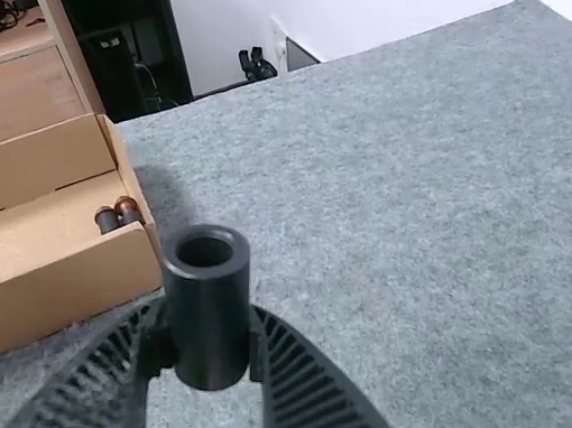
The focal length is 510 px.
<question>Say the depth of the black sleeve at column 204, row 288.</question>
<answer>0.109 m</answer>
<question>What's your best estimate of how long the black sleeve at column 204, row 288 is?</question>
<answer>0.043 m</answer>
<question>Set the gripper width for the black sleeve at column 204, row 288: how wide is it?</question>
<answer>0.019 m</answer>
